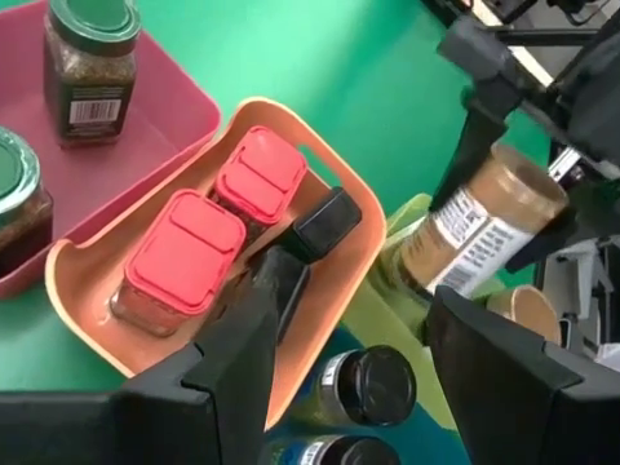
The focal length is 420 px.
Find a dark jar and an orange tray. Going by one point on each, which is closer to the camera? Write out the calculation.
Dark jar: pixel (364, 386), depth: about 22.4 cm
Orange tray: pixel (83, 271), depth: about 24.7 cm
Depths: 22.4 < 24.7
Closer: dark jar
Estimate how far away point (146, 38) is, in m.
0.285
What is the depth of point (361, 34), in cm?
53.9
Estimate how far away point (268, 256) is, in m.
0.249
